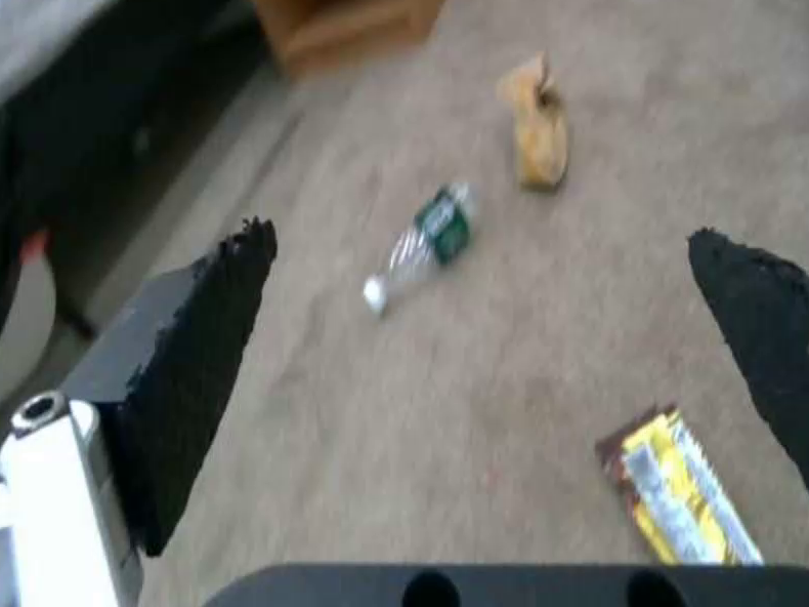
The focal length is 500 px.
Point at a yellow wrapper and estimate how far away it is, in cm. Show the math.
Location: (684, 515)
Edge pixels: (637, 525), (717, 480)
Apparent span = sqrt((717 - 637)**2 + (525 - 480)**2) = 92 px
True span ~ 6.8 cm
Distance from the camera = focal length * true span / apparent span = 500 * 6.8 / 92 = 37.0 cm
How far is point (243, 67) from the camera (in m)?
1.526
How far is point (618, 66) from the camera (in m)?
0.766
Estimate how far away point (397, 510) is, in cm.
48.5
